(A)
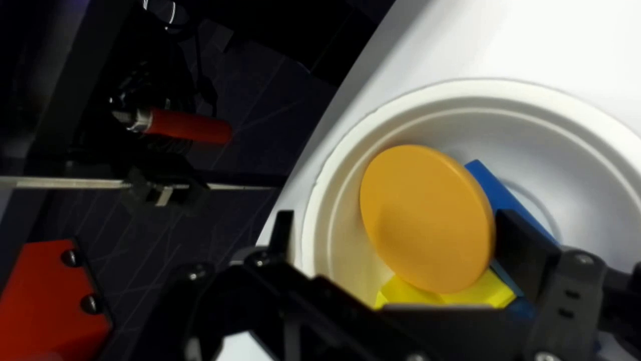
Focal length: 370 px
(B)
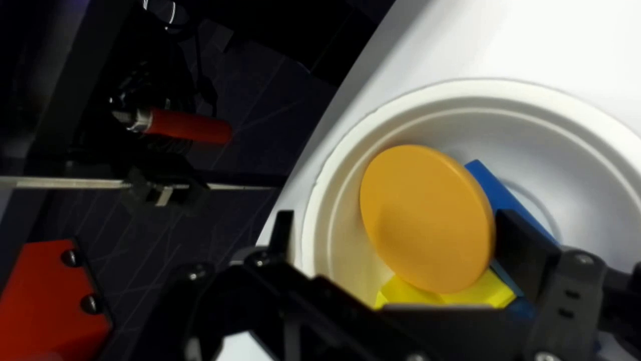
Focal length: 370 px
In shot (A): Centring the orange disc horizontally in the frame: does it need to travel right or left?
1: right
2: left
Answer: 2: left
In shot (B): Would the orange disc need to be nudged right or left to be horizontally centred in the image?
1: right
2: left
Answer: 2: left
